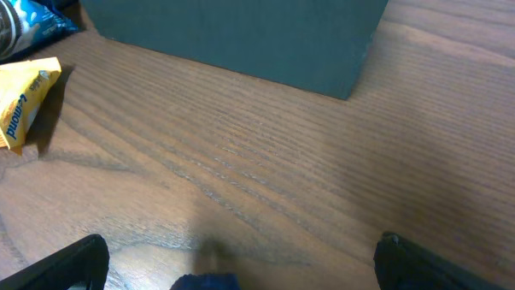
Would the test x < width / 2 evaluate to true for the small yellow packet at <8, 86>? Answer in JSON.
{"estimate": "yes"}
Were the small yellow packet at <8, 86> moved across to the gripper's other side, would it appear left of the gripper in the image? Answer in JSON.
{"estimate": "no"}
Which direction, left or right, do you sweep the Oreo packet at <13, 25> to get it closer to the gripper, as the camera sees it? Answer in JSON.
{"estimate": "right"}
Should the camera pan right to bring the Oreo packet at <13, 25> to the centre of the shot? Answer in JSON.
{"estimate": "no"}
